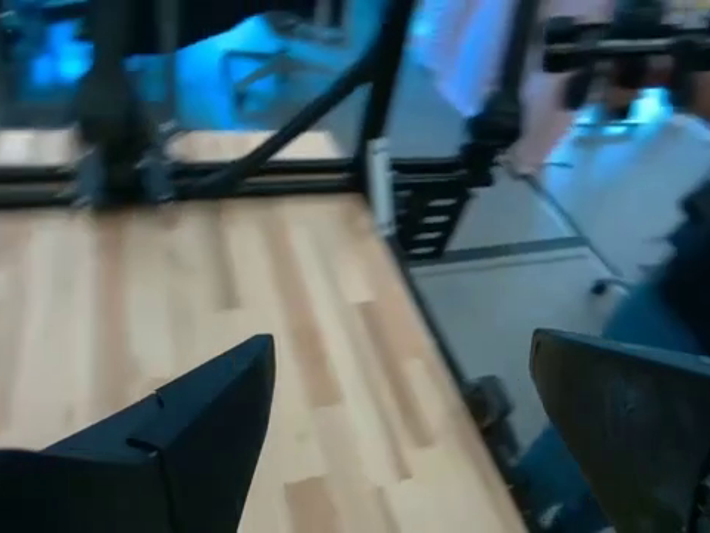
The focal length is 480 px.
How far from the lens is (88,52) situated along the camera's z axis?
591 mm

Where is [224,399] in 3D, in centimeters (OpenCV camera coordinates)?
(-2.1, 2.1, 7.6)

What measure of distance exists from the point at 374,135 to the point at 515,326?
4.530 feet

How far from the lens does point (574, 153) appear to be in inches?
119.10

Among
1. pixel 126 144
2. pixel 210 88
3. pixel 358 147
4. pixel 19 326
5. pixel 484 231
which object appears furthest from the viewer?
pixel 210 88

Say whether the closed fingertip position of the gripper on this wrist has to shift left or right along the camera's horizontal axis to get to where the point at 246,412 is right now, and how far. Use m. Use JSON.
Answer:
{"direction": "left", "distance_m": 0.030}

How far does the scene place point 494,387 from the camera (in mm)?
549

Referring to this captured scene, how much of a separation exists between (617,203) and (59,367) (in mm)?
2883

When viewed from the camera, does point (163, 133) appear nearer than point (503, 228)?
Yes

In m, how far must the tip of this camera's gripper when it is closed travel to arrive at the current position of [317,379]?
0.476

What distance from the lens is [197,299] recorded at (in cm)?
61.1

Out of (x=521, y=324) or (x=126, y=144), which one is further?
(x=521, y=324)

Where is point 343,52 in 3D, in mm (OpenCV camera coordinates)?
(-58, -1115, 2502)

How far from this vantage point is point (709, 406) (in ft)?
0.204

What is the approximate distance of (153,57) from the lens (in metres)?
0.647

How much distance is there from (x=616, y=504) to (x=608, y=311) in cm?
228.2

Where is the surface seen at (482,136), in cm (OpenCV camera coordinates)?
(22.7, -22.9, 84.9)

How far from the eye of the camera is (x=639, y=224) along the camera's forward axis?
2.601 m

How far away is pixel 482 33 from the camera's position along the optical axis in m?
2.698

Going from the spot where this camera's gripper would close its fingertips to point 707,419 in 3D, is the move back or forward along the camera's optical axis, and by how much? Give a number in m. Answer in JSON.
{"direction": "back", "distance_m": 0.048}

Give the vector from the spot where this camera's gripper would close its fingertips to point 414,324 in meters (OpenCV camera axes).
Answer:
(0.071, 0.060, 0.549)

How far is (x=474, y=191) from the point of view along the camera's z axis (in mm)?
953

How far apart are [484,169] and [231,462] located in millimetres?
879

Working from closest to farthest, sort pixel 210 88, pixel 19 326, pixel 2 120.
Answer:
pixel 19 326 < pixel 2 120 < pixel 210 88

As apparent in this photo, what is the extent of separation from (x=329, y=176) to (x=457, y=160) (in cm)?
25.7

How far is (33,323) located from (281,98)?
7.622 ft

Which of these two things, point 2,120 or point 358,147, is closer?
point 358,147
